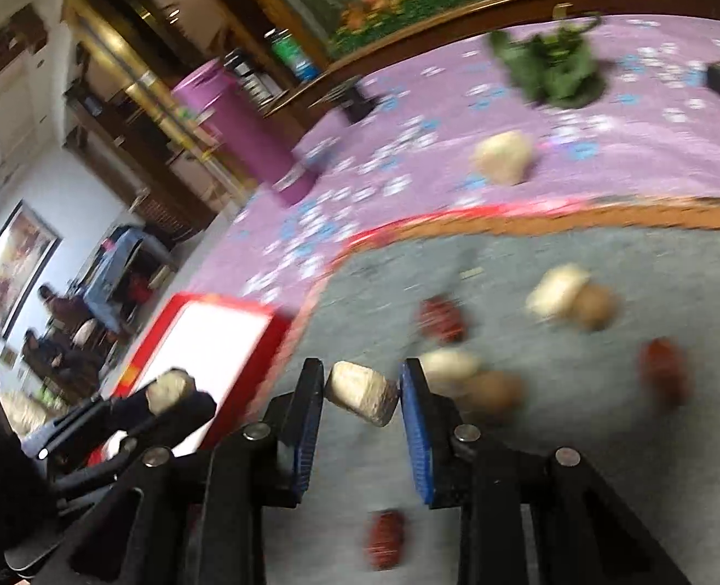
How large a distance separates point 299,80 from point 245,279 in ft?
4.71

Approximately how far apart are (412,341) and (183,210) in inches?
153.05

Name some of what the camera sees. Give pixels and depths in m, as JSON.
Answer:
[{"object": "pale chunk", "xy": [362, 400], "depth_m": 0.106}]

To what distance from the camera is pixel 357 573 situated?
0.12 metres

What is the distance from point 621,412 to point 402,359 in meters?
0.12

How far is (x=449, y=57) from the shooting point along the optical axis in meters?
0.47

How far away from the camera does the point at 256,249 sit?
0.41 meters

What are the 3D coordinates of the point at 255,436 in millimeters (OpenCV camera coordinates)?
(-26, 36, 77)

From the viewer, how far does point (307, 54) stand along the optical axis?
4.004 ft

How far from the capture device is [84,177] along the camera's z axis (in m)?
3.48

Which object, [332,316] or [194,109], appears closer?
[332,316]

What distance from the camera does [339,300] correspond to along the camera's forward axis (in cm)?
24.6

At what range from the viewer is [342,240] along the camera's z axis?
1.011 feet

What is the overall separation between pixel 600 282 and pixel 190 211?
398.7 centimetres

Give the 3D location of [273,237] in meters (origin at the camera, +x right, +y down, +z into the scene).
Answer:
(-0.106, -0.067, 0.401)

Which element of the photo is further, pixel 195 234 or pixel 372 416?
pixel 195 234

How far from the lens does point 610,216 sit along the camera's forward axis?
0.15 m

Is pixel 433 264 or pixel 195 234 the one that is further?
pixel 195 234
